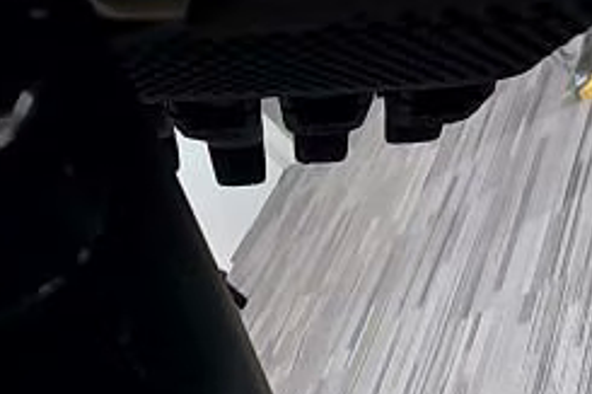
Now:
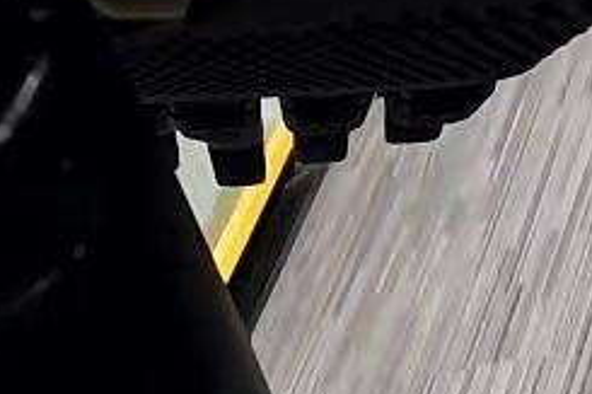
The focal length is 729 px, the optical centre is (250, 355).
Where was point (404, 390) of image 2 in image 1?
out of view
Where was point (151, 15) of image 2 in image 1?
on the gripper
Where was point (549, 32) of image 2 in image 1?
on the gripper
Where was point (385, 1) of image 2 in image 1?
on the gripper
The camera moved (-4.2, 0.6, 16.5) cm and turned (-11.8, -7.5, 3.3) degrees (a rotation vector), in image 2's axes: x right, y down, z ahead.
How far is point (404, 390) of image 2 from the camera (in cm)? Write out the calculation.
Match in image 1: out of view, so can't triangulate
Depth by eye ≈ 125.4 cm
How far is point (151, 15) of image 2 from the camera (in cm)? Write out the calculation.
Match in image 1: it moves with the camera, so can't triangulate
Depth by eye ≈ 6.0 cm
